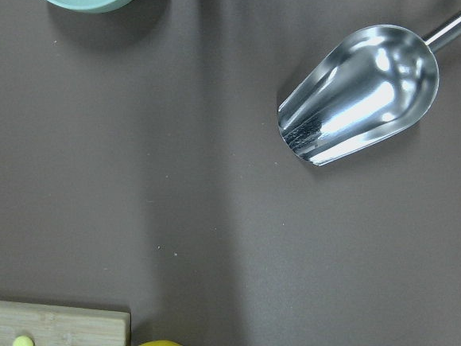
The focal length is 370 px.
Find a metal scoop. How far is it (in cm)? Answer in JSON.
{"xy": [356, 95], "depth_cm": 35.1}
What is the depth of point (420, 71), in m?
0.324
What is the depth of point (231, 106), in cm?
38.0
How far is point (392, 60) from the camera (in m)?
0.339
